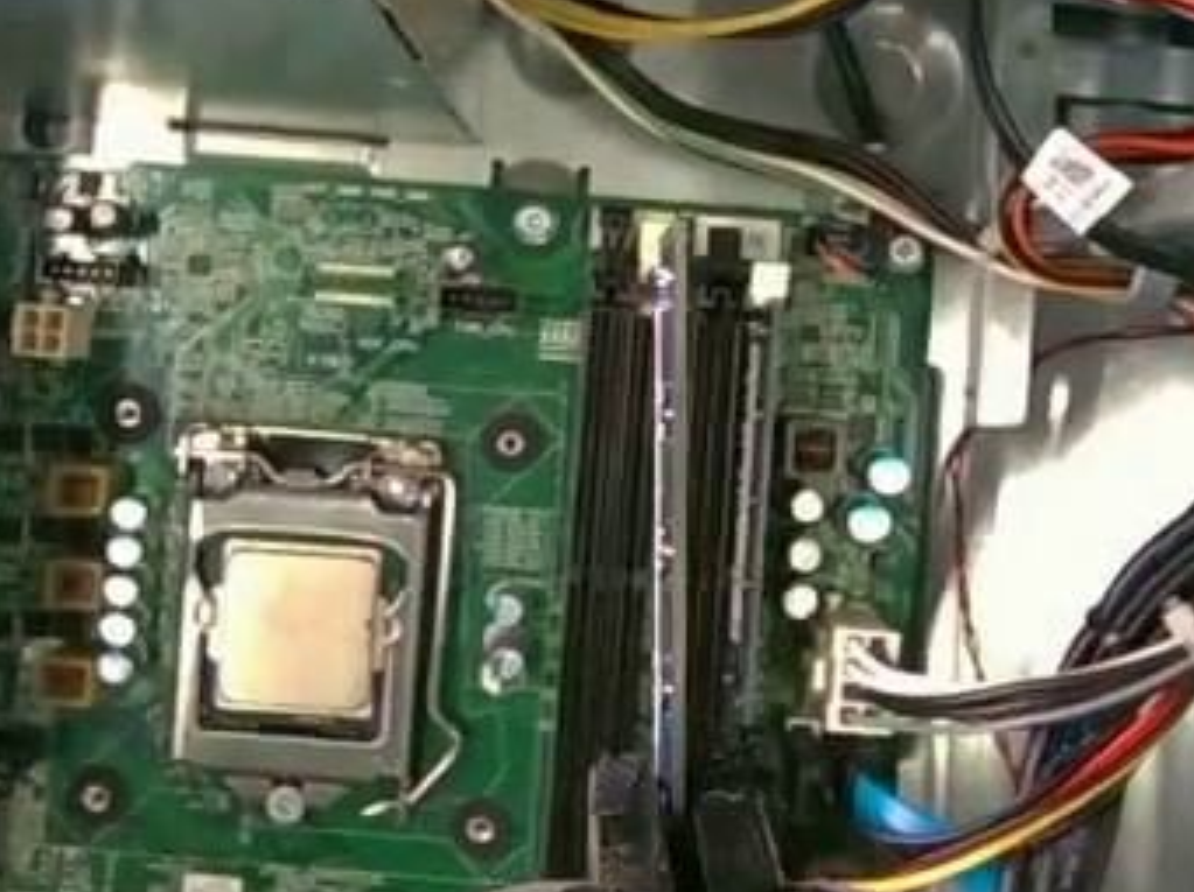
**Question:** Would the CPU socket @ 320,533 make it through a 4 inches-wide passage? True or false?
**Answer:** true

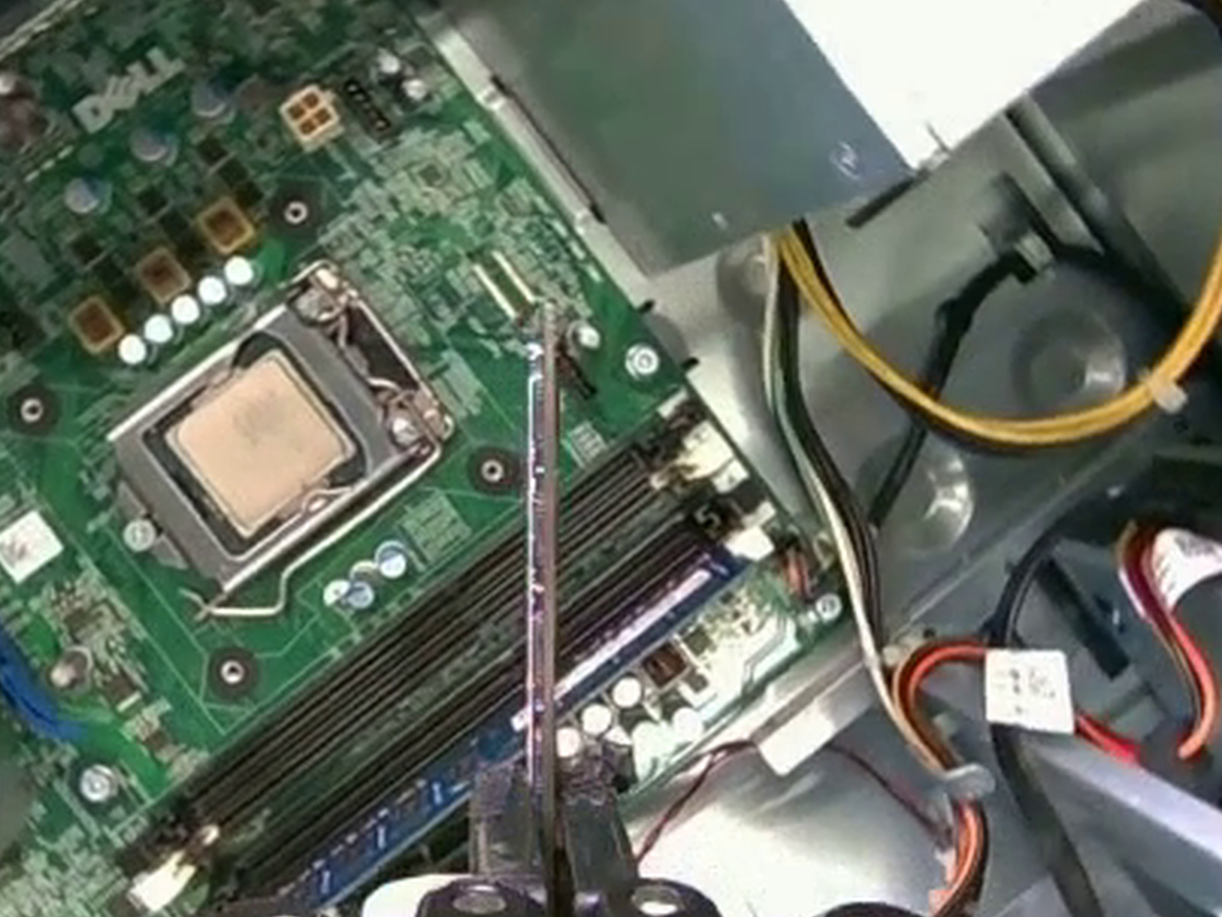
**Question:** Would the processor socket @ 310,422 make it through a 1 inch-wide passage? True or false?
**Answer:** false

